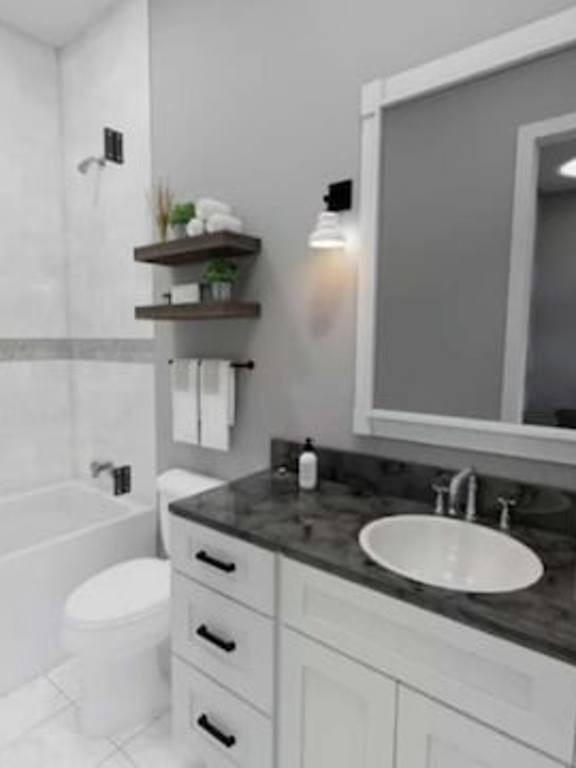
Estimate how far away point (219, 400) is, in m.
1.939
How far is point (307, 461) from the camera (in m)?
1.600
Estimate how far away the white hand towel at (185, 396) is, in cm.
205.5
